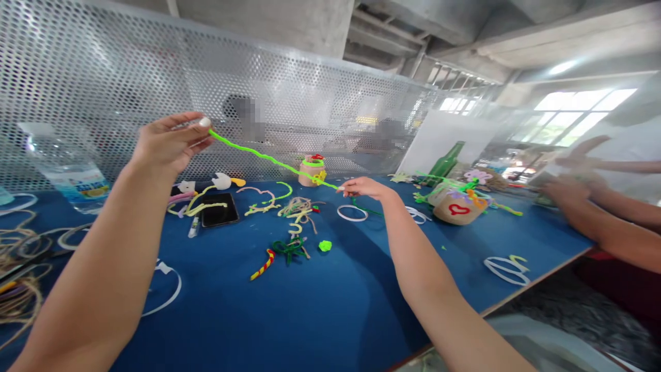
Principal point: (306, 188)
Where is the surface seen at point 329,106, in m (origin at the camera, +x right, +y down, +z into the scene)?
(0.336, -1.576, 2.382)

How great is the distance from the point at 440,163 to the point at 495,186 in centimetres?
48.0

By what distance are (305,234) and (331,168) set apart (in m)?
0.616

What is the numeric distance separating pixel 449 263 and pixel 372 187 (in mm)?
254

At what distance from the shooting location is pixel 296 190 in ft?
1.937

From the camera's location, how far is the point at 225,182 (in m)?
0.532

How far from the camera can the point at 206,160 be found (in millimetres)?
642

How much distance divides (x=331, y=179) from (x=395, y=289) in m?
0.540

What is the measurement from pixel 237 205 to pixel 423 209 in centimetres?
59.9

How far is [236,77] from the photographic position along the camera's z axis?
2464mm

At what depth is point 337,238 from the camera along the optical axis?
36.7cm

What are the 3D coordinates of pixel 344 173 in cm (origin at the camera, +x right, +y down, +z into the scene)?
(18.7, -9.9, 82.3)

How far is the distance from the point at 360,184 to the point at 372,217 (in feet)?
0.469

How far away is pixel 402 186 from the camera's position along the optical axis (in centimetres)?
75.7

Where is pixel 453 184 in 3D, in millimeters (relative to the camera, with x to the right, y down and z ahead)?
(477, -18, 533)

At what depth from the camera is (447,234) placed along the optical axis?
42.7cm

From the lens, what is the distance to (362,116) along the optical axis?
2.514 meters

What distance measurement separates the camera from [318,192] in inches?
23.15
